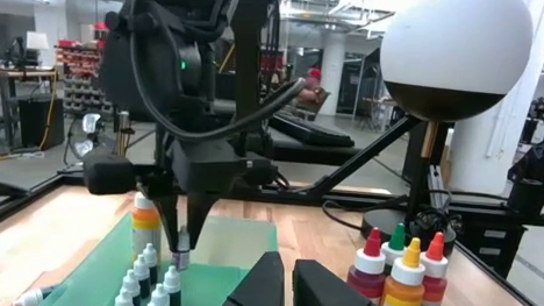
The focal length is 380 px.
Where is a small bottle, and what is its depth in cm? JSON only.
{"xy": [402, 287], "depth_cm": 35.7}
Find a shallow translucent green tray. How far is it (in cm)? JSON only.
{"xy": [237, 240], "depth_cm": 58.7}
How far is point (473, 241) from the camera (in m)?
1.170
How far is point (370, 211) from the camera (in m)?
0.906
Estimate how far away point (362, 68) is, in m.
4.373
